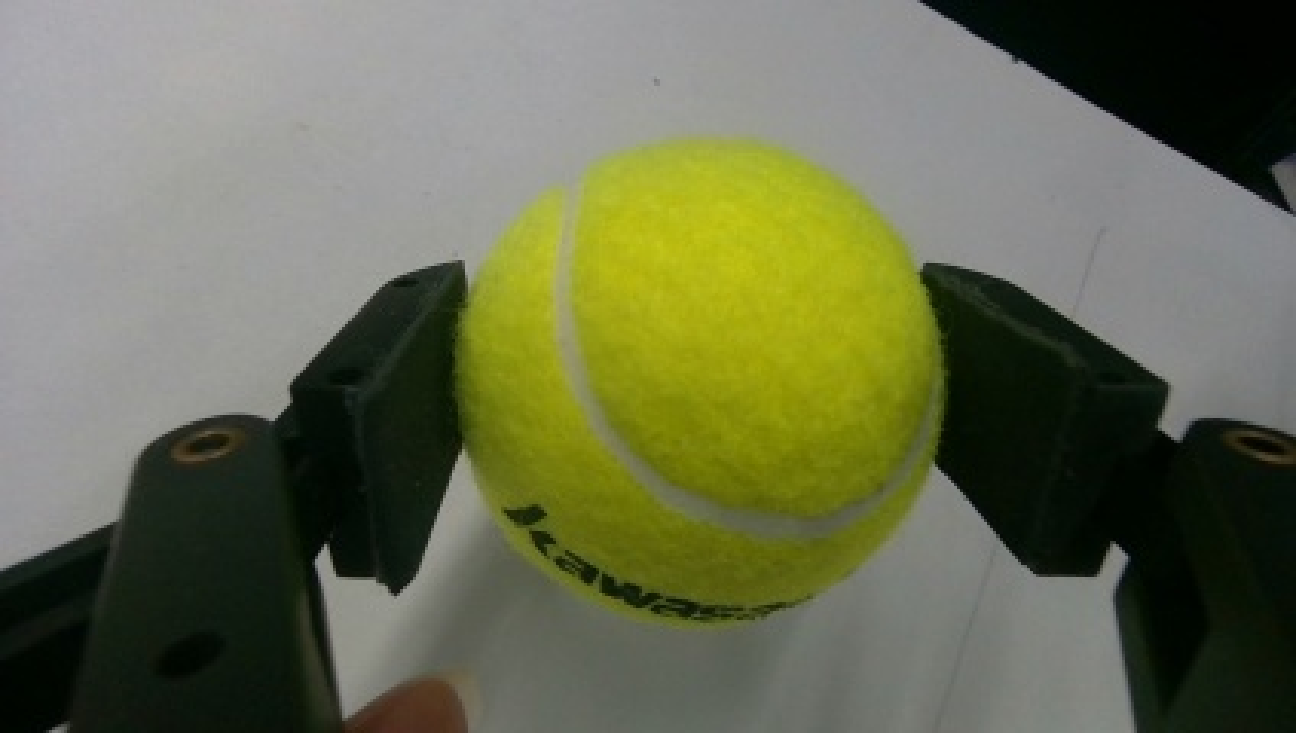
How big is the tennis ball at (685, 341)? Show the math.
Actual size ≈ 5.9 cm
Edge pixels: (623, 152), (775, 610)
Size in pixels = √((775 - 623)² + (610 - 152)²) = 483 px
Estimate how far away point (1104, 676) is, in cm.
15.9
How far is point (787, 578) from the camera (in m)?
0.08
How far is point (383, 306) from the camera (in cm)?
9.2
